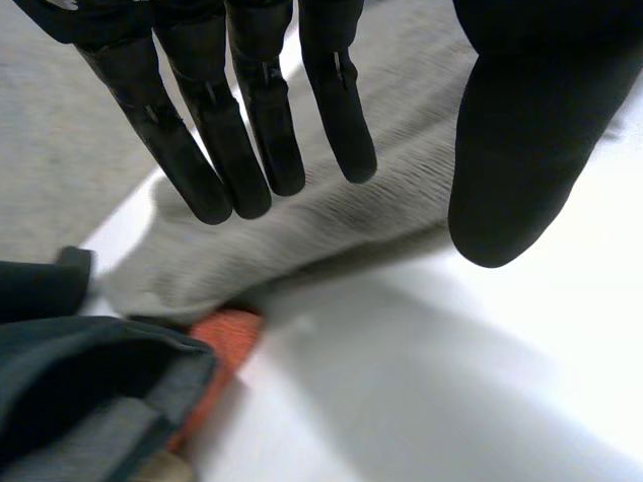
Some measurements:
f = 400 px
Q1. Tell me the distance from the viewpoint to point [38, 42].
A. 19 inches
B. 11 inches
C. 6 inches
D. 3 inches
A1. A.

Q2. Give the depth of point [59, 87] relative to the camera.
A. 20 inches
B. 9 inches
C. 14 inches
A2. A.

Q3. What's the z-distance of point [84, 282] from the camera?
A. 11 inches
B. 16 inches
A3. B.

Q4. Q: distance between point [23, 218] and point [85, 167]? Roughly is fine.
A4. 4 inches

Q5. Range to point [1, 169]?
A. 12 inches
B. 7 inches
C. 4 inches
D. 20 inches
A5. D.

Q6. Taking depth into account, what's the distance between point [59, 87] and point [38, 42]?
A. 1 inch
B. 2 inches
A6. B.

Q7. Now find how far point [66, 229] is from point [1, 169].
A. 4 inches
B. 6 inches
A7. A.

